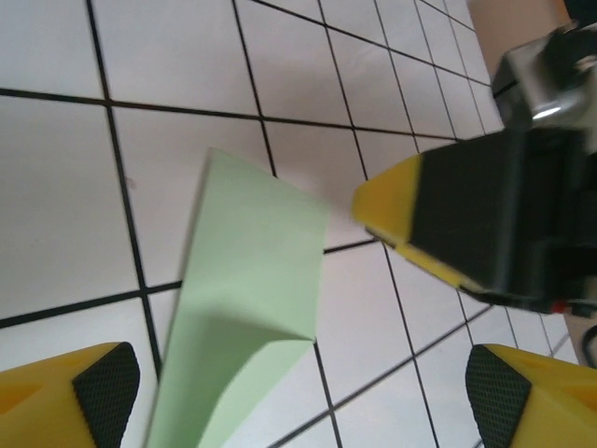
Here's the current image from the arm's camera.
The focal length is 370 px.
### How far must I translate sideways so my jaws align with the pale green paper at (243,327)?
32 millimetres left

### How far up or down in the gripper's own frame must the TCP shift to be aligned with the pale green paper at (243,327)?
73 millimetres down

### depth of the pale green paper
211 millimetres

